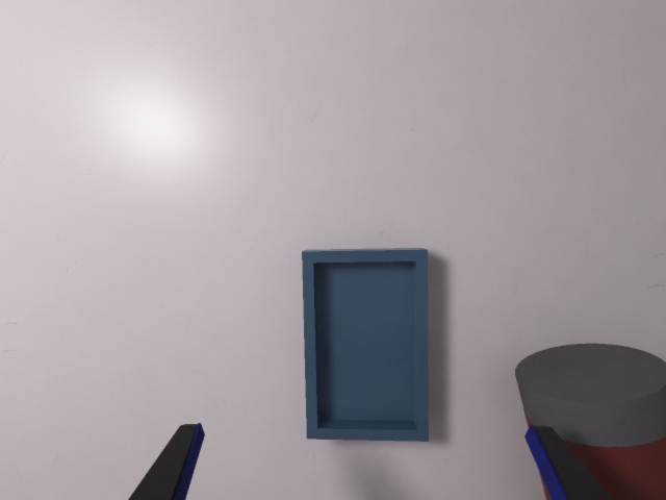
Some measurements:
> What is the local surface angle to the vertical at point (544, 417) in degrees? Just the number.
24
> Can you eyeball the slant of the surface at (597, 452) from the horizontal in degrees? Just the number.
30
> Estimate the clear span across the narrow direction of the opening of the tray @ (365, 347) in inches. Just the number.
1.7
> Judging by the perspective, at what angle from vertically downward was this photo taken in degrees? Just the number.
6
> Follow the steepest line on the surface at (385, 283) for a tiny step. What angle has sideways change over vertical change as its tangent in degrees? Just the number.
90
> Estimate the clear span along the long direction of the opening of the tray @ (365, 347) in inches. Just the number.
2.9
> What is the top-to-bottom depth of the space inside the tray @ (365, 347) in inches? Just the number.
0.3
